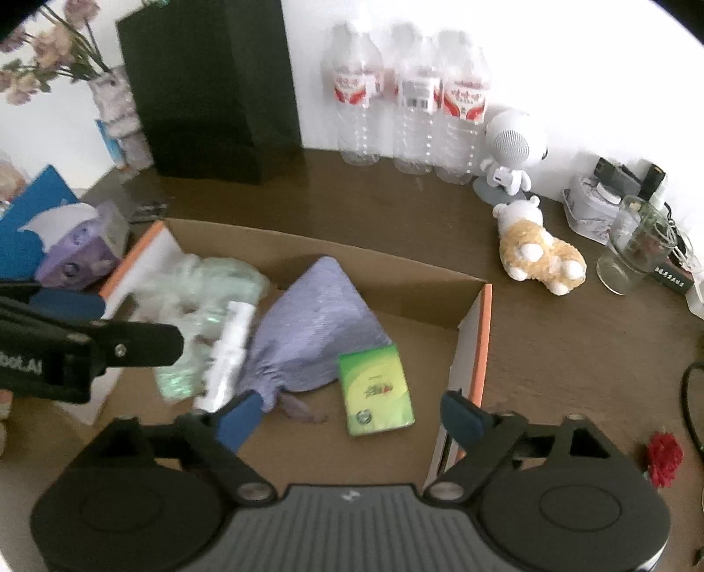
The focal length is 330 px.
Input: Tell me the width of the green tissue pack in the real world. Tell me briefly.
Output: About 49 mm across.
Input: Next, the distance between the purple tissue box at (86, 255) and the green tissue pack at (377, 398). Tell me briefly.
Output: 396 mm or so.
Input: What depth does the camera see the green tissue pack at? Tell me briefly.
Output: The green tissue pack sits about 243 mm away.
